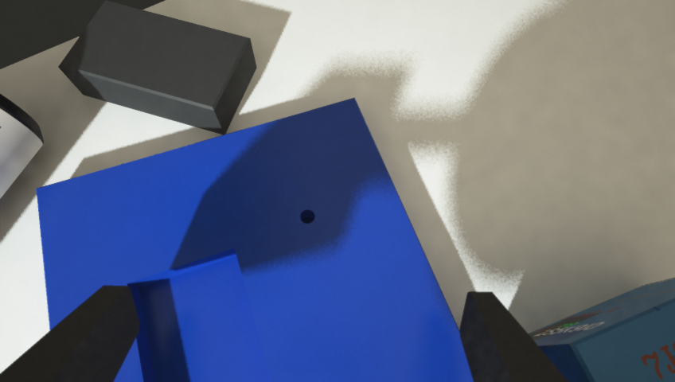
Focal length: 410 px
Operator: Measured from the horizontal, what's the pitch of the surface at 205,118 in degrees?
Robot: Roughly 90°.
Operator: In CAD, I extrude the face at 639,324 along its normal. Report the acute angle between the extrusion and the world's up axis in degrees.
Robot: Roughly 0°.
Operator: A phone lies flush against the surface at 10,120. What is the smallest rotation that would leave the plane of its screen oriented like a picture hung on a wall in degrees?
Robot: Roughly 14°.
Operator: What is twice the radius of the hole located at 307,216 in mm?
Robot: Roughly 6 mm.
